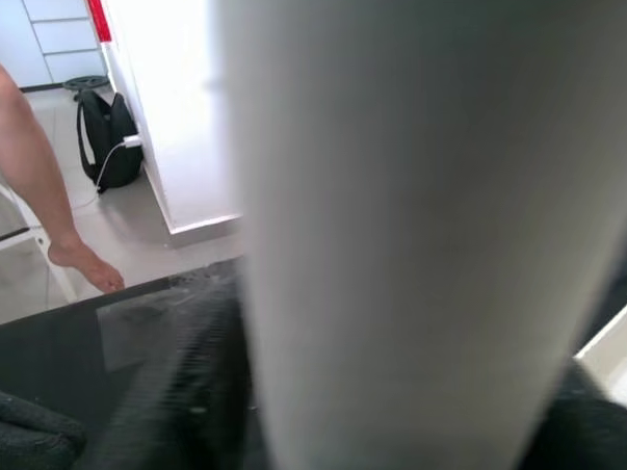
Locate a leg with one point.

(414, 230)

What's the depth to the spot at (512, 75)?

~0.042 metres

